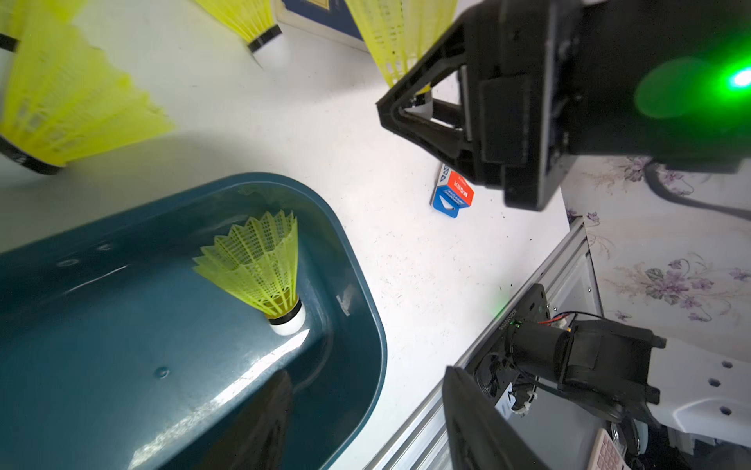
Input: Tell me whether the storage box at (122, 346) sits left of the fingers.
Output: yes
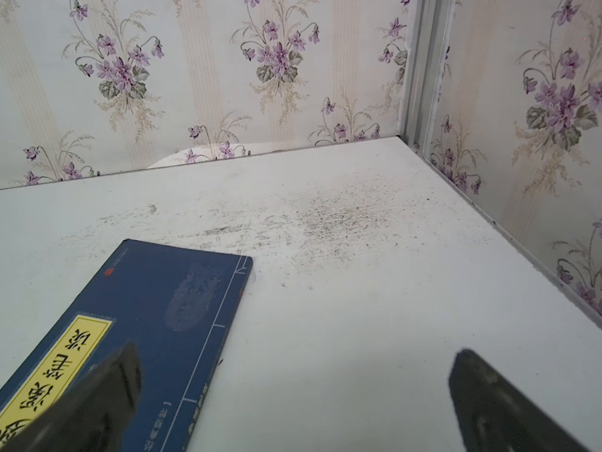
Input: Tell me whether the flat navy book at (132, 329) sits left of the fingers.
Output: yes
